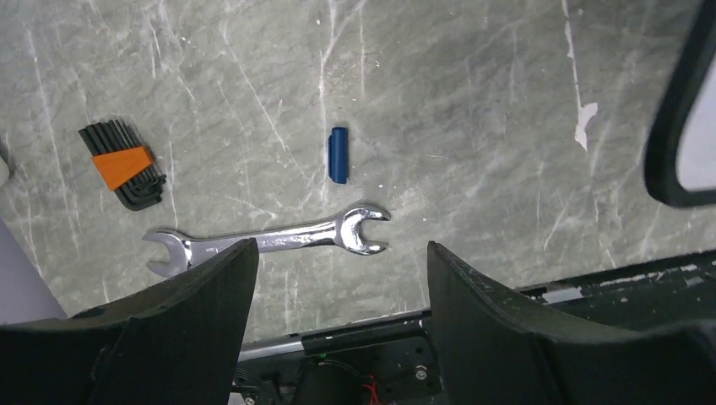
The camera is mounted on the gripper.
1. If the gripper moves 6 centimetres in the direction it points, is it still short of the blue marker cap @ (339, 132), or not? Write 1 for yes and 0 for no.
1
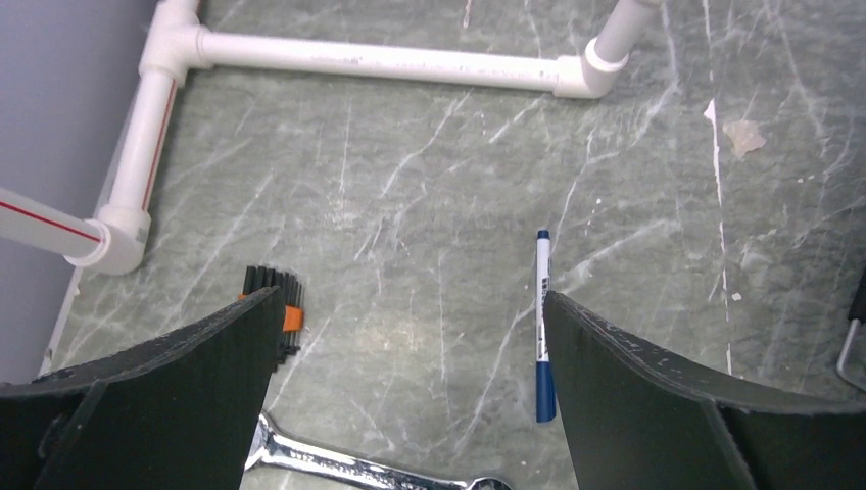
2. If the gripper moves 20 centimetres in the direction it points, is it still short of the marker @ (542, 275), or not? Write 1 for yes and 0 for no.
0
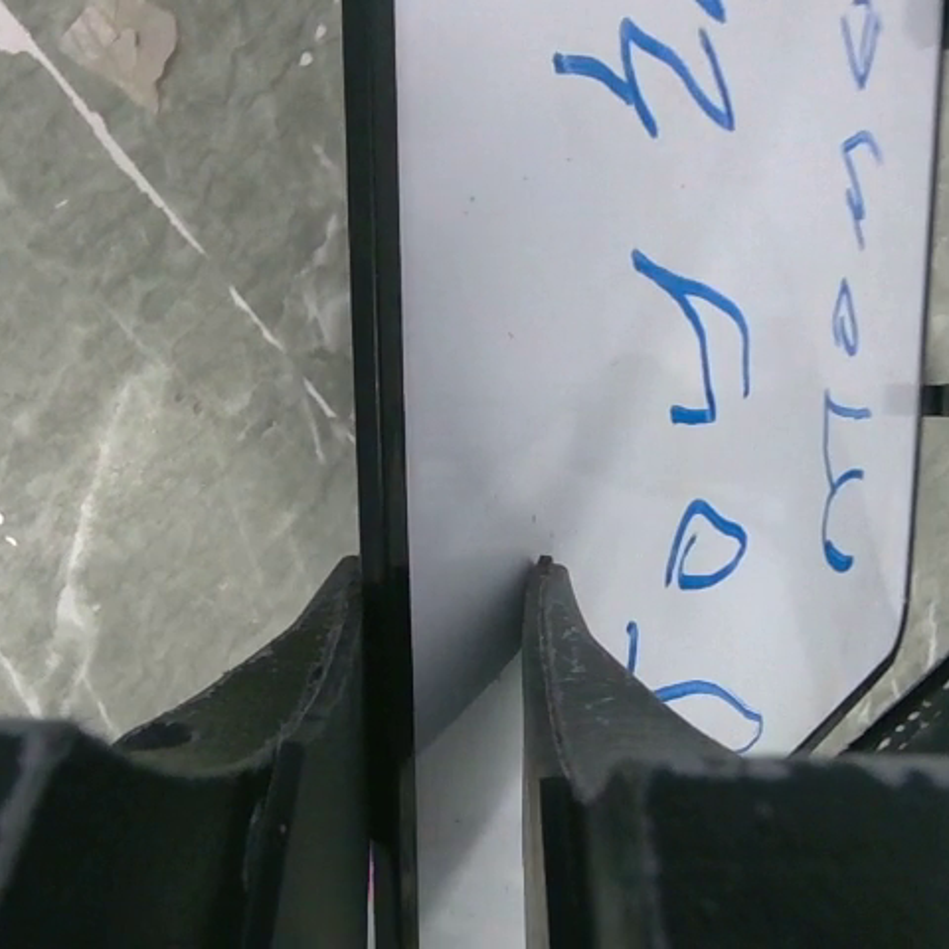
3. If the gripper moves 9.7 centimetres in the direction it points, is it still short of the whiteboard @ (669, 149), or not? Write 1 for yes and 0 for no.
0
